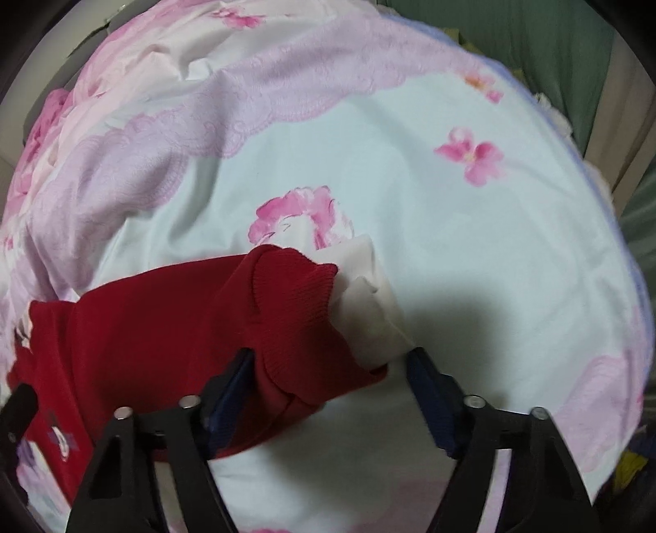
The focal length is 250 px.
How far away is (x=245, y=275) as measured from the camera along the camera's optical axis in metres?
0.11

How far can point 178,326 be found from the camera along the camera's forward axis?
0.385 feet

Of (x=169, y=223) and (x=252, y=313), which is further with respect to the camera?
(x=169, y=223)

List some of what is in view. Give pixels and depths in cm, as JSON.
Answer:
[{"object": "white inner sleeve", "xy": [369, 311], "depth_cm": 9.9}, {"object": "red ribbed cuff", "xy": [295, 311], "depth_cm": 9.3}]

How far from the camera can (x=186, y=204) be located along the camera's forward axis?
5.54 inches

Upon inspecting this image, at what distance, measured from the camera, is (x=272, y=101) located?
0.16 meters

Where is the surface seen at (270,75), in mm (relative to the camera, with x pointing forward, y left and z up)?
(157, 53, 177)

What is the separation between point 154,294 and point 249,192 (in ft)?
0.29

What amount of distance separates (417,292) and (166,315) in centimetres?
13.7

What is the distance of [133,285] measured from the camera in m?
0.13

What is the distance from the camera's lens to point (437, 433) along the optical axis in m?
0.07

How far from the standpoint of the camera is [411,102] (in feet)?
0.48

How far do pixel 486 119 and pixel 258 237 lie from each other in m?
0.19

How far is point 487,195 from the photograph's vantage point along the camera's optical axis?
0.12 meters

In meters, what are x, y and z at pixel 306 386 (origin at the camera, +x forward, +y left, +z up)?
(0.092, 0.010, -0.041)

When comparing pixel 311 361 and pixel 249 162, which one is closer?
pixel 311 361

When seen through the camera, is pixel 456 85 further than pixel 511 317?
Yes

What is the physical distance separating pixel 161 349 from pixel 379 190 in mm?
154
